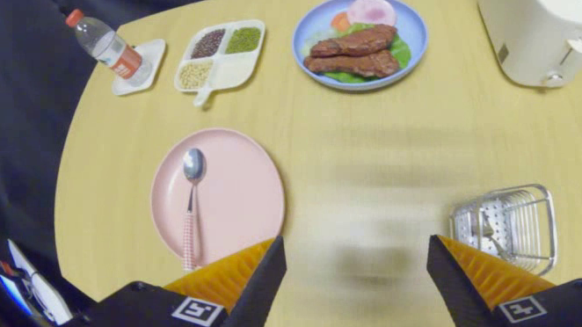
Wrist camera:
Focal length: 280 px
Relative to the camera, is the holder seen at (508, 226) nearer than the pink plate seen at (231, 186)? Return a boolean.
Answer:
True
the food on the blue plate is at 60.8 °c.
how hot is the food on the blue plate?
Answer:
it's at 60.8 °c.
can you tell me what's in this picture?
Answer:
a robot gripper is reaching over a light wooden table set with a pink plate and spoon, a blue plate of food, a divided dish of beans, a bottle and a metal basket.
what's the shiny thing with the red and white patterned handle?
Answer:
a spoon
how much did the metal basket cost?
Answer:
i can't tell the price of the basket from a photo.
